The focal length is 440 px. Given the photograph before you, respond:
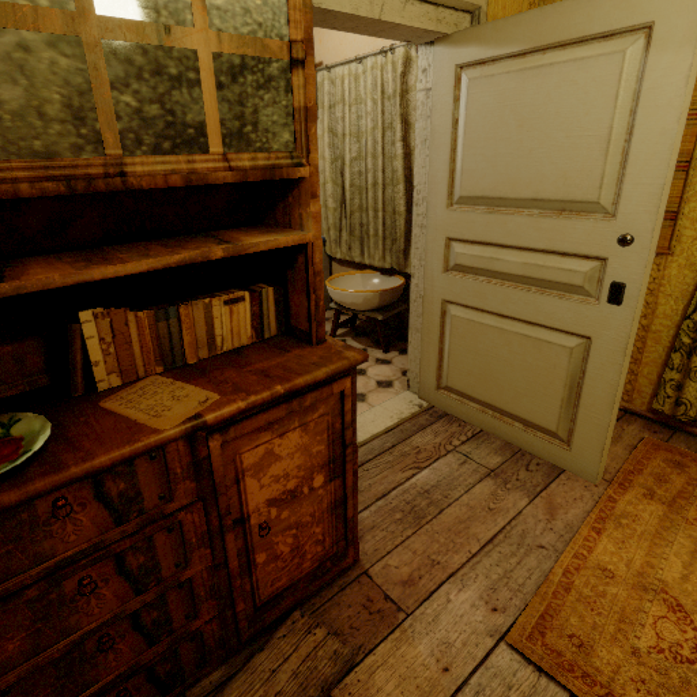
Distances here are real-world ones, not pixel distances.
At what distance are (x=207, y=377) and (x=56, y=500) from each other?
50 cm

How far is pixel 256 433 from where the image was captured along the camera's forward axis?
4.28 feet

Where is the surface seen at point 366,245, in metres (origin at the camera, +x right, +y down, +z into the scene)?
(0.16, -0.97, 4.04)

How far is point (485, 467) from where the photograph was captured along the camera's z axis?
7.93ft

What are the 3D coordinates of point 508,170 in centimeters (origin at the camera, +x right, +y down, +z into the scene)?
(76, -86, 209)

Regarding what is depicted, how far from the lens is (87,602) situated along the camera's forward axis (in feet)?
3.58

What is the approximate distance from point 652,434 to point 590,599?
4.48ft

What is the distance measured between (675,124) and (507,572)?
180cm

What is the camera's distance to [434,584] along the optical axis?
1.79 metres

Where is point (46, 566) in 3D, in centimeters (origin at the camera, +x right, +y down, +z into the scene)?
(-71, 51, 100)

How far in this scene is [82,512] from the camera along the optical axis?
3.38 ft

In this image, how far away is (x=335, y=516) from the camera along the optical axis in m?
1.68

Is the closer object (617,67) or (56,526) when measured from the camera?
(56,526)

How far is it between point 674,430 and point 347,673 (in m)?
2.35

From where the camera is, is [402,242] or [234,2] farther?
[402,242]

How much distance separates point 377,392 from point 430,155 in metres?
1.60

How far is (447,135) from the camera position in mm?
2272

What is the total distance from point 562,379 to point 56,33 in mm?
2288

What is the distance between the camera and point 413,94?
126 inches

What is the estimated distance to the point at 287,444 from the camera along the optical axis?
1.40 meters

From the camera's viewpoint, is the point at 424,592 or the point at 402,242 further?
the point at 402,242

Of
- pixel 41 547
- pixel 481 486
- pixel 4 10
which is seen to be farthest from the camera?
pixel 481 486

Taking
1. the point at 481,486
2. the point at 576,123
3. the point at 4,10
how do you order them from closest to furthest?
the point at 4,10 < the point at 576,123 < the point at 481,486
